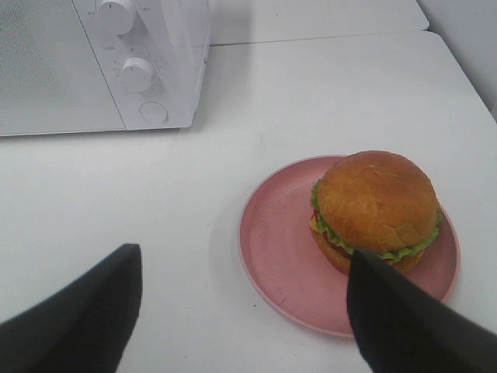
The pink plate at (280, 256): how far in front of the fingers, along the direction the hand points? About 24.1 centimeters along the axis.
Side offset from my fingertips to the pink plate at (280, 256)? It's 3.8 centimeters to the right.
